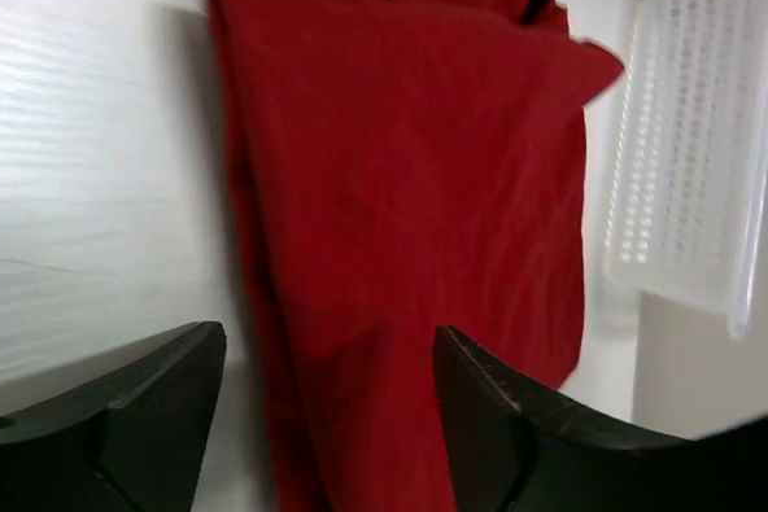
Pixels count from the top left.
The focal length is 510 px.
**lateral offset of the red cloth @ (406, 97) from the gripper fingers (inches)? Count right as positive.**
1.1

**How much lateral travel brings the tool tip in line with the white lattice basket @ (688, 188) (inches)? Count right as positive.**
11.6

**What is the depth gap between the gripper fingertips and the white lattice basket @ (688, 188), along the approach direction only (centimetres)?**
24.7

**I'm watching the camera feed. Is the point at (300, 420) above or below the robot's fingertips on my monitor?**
below

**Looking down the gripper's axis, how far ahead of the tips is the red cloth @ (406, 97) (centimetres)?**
9.1

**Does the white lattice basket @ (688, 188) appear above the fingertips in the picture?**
yes

